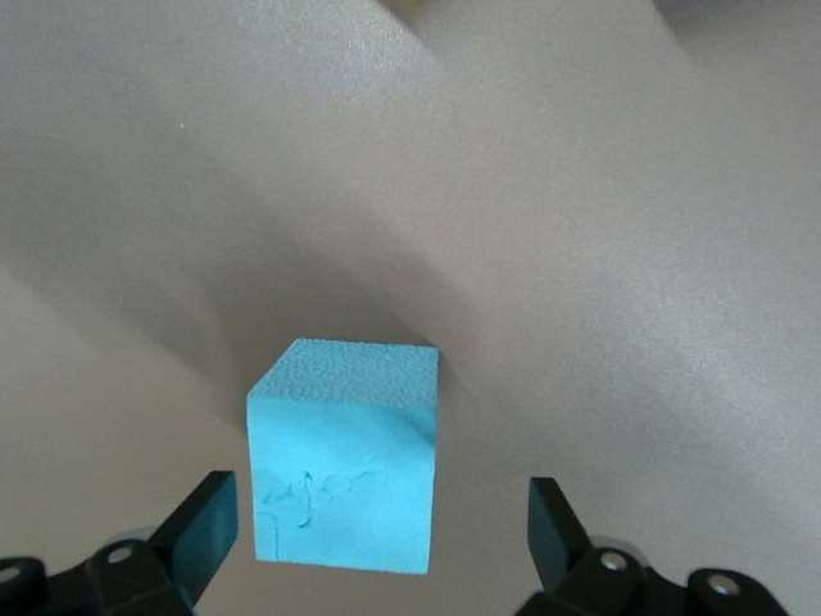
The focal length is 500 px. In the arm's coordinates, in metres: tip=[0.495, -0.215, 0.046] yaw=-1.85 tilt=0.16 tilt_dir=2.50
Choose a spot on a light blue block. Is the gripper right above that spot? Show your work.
Light blue block: at (343, 411)
Where the gripper would land: (383, 501)
Error right in the image ≈ -0.011 m
Error up in the image ≈ 0.035 m
Image right, in the arm's axes = (cos(yaw), sin(yaw)) = (cos(-1.85), sin(-1.85)) = (-0.276, -0.961)
Image up, in the arm's axes = (-sin(yaw), cos(yaw)) = (0.961, -0.276)
Move = error right × image right + error up × image up = -0.011 × (-0.276, -0.961) + 0.035 × (0.961, -0.276) = (0.037, 0.001) m
Target = tip + move = (0.495, -0.215) + (0.037, 0.001) = (0.532, -0.214) m
Distance to move = √(0.037² + 0.001²) = 0.037 m
Lined up (within 0.02 m)? 0.037 ≥ 0.02, so no
